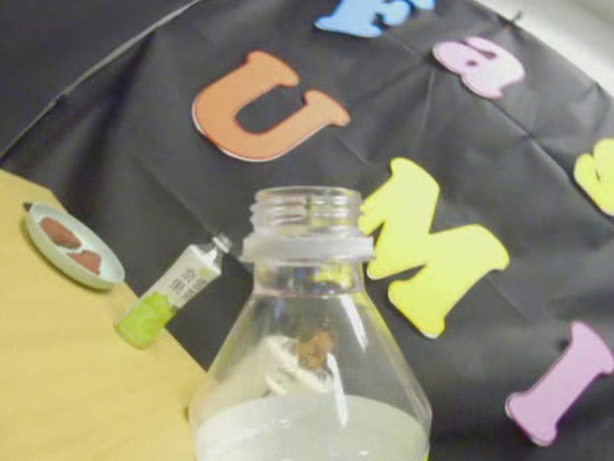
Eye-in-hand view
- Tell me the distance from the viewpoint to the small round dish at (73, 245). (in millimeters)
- Maybe 625 mm.
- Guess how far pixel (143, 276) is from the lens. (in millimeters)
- Depth: 819 mm.
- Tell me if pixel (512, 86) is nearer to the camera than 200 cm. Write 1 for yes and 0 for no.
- 1
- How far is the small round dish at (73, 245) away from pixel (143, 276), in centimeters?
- Around 21.6 cm.
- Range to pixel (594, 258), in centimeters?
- 82.5 cm or so.
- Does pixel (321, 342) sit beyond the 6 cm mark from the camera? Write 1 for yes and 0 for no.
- 1
